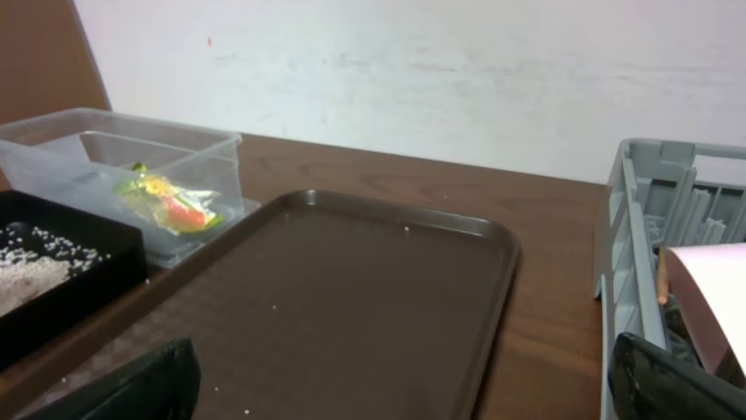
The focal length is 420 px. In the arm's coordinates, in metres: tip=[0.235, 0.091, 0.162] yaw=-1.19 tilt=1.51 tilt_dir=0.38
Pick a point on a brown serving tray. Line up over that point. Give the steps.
Brown serving tray: at (338, 317)
Spot straight below the gripper: below the image
Error right in the image ~ -0.056 m
Error up in the image ~ 0.204 m
Image right, in the arm's axes = (cos(yaw), sin(yaw)) = (cos(-1.19), sin(-1.19)) = (0.372, -0.928)
Image up, in the arm's axes = (-sin(yaw), cos(yaw)) = (0.928, 0.372)
Move = error right * image right + error up * image up = -0.056 * (0.372, -0.928) + 0.204 * (0.928, 0.372) = (0.168, 0.128) m
Target = tip + move = (0.235, 0.091) + (0.168, 0.128) = (0.403, 0.219) m
Distance to move = sqrt(0.168**2 + 0.128**2) = 0.211 m
Lined up before moving (within 0.02 m)? 0.211 >= 0.02, so no
